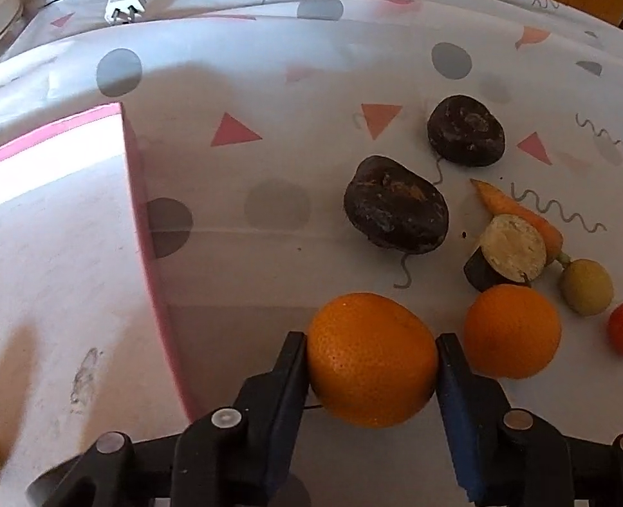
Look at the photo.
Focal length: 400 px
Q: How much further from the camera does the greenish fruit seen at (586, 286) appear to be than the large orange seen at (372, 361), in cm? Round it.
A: 5 centimeters
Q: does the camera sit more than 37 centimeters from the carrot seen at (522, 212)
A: no
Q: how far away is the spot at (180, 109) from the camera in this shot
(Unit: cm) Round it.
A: 20 centimeters
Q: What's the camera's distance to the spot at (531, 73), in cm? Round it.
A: 24 centimeters
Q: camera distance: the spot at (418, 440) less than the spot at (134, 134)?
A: yes
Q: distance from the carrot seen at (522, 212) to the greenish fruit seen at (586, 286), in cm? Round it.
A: 5 centimeters
